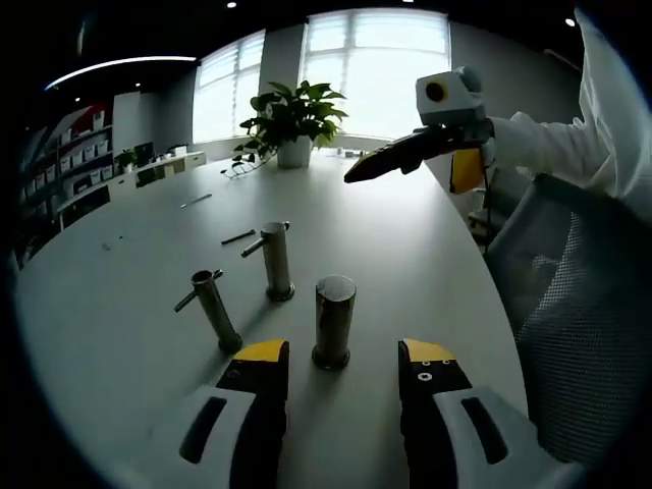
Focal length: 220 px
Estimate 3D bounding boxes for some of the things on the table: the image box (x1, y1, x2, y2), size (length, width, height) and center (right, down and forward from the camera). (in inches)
- metal cylinder: [191, 270, 242, 354]; [0.6, 0.5, 2.5]; [-2.7, 1.8, 4.7] in
- metal cylinder: [312, 275, 357, 370]; [0.9, 0.7, 2.5]; [0.1, 2.0, 4.5] in

